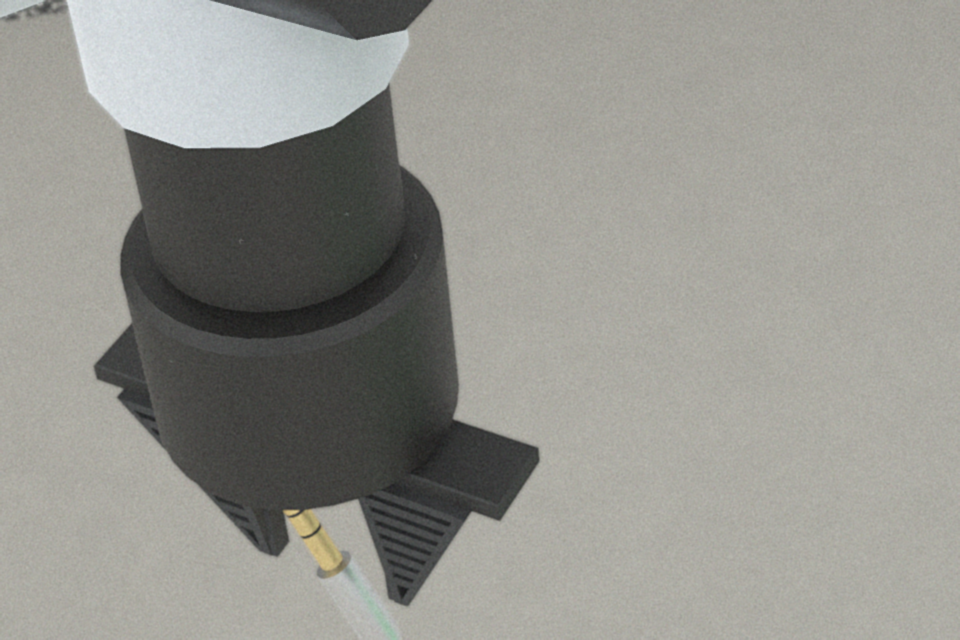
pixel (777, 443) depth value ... 2.08 m.
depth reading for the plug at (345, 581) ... 0.58 m.
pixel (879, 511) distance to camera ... 2.01 m.
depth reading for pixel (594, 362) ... 2.17 m.
